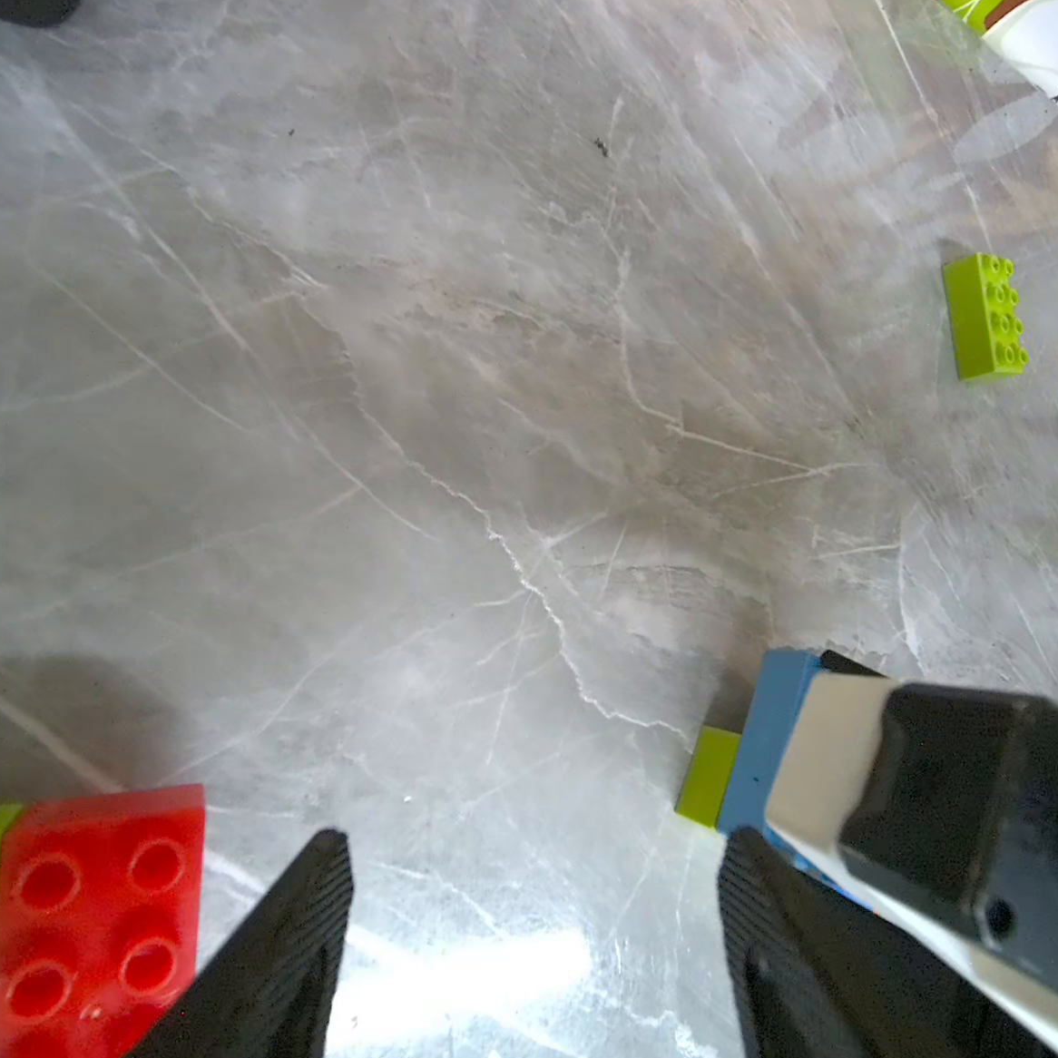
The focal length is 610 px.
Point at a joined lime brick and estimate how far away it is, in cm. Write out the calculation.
Pixel: (977, 279)
Opposite edges: (975, 254), (996, 378)
Size in pixels = sqrt((996 - 975)**2 + (378 - 254)**2) = 126 px
Actual size ~ 6.7 cm
Depth = focal length * actual size / size in pixels = 610 * 6.7 / 126 = 32.4 cm
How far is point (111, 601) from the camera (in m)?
0.148
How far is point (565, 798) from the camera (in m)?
0.202
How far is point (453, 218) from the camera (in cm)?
20.4
